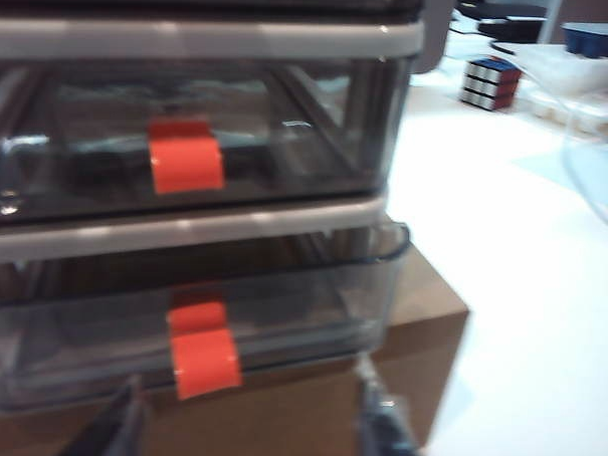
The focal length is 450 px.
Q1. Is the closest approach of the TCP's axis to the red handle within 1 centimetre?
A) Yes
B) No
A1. B

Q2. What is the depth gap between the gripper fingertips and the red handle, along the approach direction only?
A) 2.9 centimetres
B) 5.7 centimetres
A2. A

